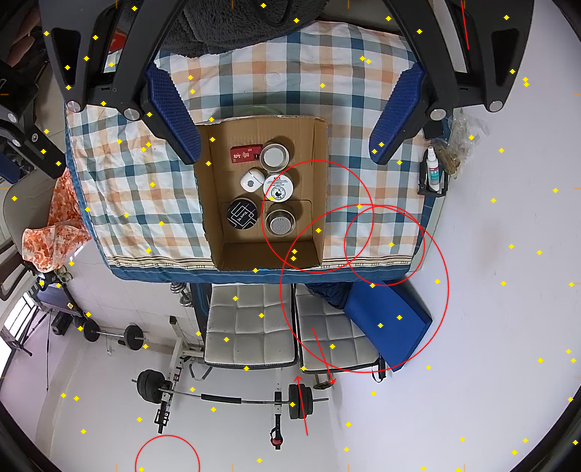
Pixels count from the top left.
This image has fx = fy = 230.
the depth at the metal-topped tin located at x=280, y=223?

53.9 centimeters.

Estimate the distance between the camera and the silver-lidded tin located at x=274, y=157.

48.4 centimeters.

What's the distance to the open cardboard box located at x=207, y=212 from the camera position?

48.3 centimeters.

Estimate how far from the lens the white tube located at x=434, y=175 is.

53.1 centimeters.

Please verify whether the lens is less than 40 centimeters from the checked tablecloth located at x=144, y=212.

No.

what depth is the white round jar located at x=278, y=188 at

51.5 centimeters.

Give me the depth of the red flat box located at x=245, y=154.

49.2 centimeters.

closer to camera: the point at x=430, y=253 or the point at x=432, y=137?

The point at x=432, y=137.

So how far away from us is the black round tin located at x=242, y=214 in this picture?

55.2 centimeters.

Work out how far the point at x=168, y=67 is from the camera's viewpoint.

36.3 centimeters.

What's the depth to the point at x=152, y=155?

48.3 centimeters.

